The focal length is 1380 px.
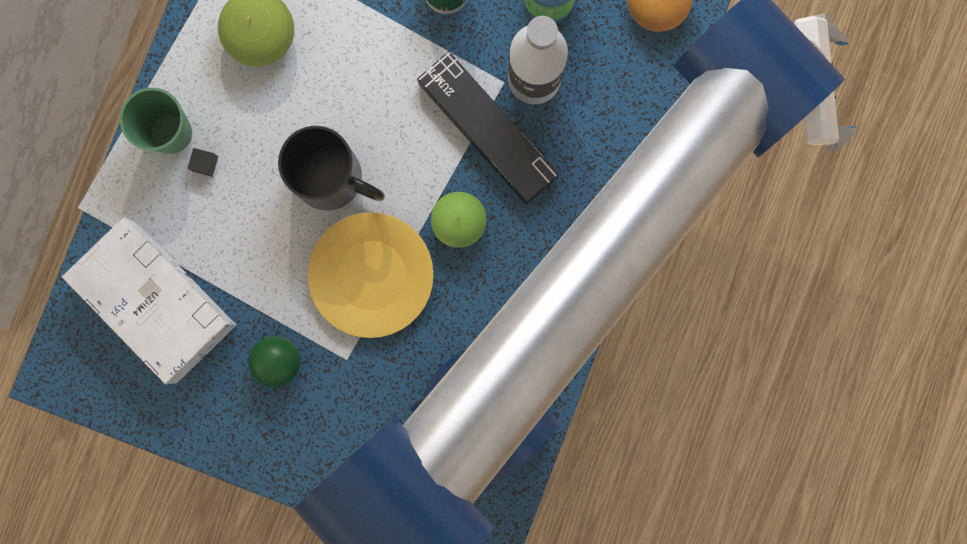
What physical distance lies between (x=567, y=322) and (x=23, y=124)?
1.210m

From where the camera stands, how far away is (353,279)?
61.18 inches

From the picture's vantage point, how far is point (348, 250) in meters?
1.556

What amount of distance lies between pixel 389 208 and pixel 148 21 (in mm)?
975

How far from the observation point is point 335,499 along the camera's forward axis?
1042 millimetres

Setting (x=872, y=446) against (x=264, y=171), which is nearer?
(x=264, y=171)

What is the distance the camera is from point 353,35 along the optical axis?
157.5 cm

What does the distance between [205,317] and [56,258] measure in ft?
3.039

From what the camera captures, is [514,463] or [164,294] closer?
[514,463]

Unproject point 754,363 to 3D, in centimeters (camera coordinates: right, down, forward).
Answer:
(45.2, 15.3, 230.7)

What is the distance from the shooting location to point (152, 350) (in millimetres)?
1495

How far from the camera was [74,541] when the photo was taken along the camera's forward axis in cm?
229.3

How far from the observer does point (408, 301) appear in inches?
60.86

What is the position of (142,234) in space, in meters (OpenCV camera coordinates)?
(-0.374, -0.041, 1.517)

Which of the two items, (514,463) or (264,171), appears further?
(264,171)

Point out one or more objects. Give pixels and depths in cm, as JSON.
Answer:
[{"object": "box", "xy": [487, 128], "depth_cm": 153.3}, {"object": "plate", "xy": [370, 275], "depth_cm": 155.4}]

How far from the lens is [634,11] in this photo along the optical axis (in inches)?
60.27

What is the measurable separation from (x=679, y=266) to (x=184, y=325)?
105.0 centimetres
